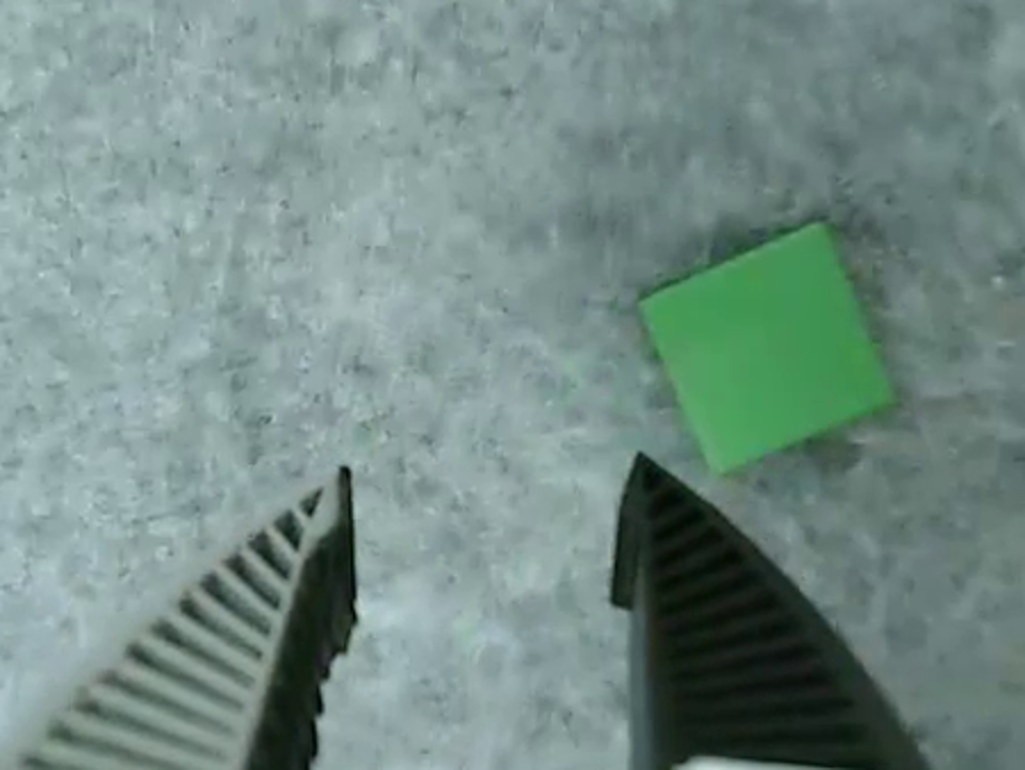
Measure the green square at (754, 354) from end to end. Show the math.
Real span ~ 3.6 cm
Opposite edges: (674, 388), (859, 311)
Span in pixels = sqrt((859 - 674)**2 + (388 - 311)**2) = 200 px
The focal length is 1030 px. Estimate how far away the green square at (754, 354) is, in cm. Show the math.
Depth = focal length * real span / span in pixels = 1030 * 3.6 / 200 = 18.5 cm
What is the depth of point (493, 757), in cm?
20.3
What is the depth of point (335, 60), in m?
0.19
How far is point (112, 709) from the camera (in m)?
0.09
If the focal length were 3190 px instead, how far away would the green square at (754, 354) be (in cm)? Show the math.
Depth = focal length * real span / span in pixels = 3190 * 3.6 / 200 = 57.4 cm
